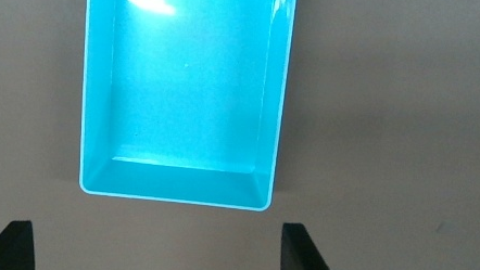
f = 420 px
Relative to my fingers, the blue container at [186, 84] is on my right.
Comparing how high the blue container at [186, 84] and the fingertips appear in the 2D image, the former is higher.
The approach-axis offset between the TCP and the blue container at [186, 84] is 45 centimetres.
